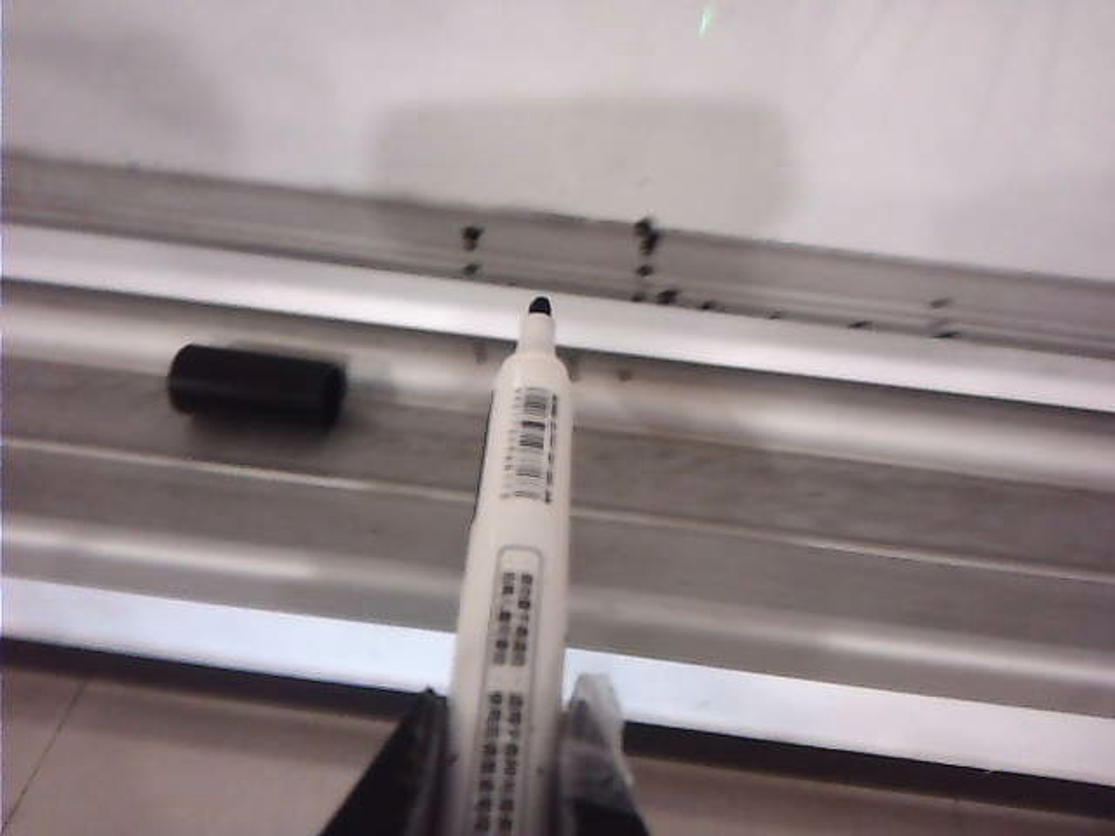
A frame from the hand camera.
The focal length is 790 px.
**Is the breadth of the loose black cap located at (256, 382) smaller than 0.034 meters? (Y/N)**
Y

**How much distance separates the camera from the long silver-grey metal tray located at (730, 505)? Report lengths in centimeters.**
16.1 centimeters

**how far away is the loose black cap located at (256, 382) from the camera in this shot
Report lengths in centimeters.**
16.4 centimeters

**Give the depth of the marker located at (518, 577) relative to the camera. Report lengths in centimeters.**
10.8 centimeters

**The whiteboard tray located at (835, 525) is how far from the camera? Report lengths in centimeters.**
15.9 centimeters

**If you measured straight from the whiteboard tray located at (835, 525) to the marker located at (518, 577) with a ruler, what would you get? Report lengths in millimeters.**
80 millimeters

